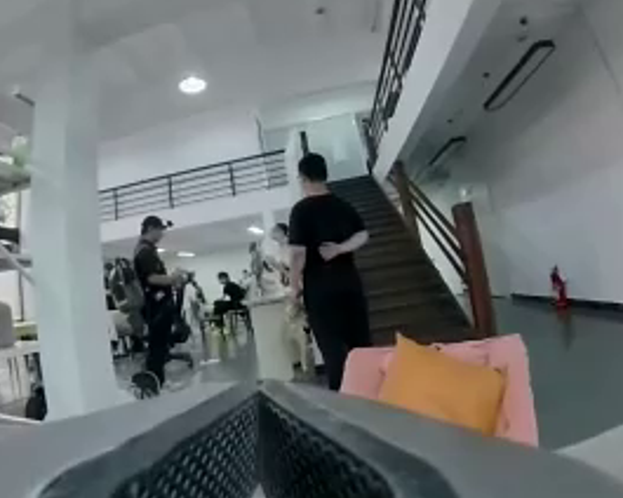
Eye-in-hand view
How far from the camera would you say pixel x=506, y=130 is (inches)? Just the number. 162.5
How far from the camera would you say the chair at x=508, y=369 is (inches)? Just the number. 41.3
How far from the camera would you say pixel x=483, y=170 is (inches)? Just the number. 198.0
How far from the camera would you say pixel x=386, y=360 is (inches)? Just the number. 52.3
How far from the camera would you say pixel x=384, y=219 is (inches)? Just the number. 218.6
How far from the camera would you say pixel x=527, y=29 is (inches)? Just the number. 102.0
